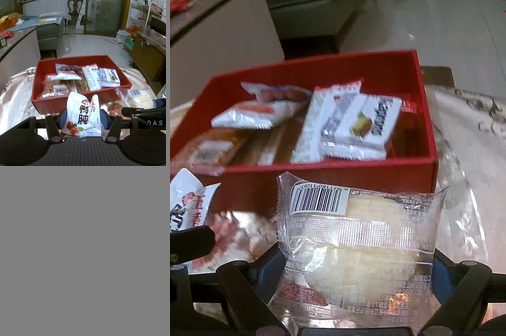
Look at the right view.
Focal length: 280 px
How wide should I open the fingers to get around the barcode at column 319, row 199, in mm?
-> 13 mm
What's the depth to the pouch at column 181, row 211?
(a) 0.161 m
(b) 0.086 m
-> (a) 0.161 m
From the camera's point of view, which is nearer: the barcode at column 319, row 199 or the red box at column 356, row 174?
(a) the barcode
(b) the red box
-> (a) the barcode
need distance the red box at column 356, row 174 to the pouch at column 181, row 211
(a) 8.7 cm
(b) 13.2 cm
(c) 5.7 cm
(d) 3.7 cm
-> (b) 13.2 cm
